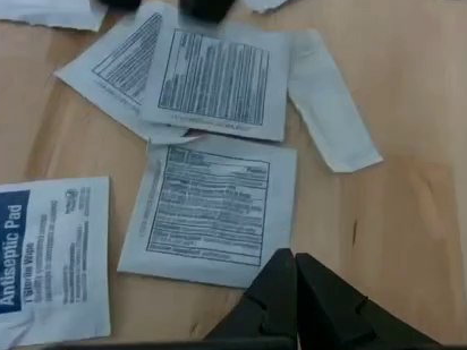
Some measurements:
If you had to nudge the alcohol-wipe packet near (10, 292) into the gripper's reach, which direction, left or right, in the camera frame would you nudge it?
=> right
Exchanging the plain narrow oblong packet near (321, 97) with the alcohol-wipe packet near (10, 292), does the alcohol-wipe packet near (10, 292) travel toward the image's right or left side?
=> right
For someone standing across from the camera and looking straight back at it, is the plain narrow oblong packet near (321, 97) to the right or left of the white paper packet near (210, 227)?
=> left
